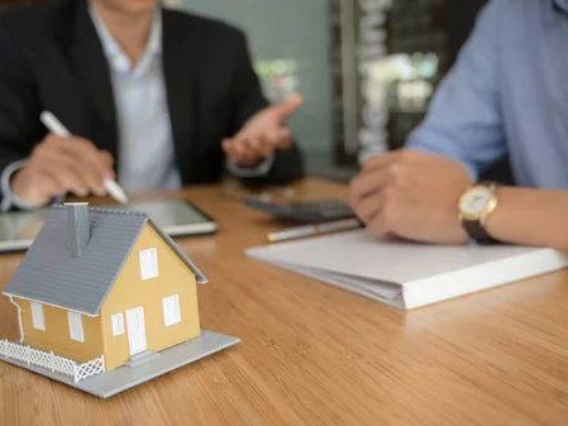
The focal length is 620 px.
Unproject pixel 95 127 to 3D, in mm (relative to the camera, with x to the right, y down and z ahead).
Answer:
(-435, -198, 1448)

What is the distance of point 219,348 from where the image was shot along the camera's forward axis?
1.41 feet

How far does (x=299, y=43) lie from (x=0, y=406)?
339 centimetres

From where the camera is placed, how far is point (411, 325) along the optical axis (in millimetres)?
479

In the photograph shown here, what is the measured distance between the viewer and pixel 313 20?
356cm

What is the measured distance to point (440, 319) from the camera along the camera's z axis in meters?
0.49

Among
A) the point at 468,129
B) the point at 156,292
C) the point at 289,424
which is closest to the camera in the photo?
the point at 289,424

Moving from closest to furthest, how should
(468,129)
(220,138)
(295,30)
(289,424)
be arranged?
1. (289,424)
2. (468,129)
3. (220,138)
4. (295,30)

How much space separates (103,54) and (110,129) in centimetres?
17

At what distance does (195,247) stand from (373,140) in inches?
105

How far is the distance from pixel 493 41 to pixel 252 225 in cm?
55

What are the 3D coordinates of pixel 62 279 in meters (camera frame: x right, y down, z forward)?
(-0.14, 0.04, 0.40)

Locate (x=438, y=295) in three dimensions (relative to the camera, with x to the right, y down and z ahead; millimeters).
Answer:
(133, 71, 530)

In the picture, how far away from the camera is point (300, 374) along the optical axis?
40 centimetres

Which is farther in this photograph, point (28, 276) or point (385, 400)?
point (28, 276)

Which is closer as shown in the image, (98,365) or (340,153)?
(98,365)

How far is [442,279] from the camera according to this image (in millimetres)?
531

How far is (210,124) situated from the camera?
1597 mm

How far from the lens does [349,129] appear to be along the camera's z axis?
3.53 m

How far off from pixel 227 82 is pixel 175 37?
6.8 inches

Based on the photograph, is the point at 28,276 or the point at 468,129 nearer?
the point at 28,276

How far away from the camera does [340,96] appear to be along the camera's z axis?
11.7ft

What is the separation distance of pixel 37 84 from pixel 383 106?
216cm
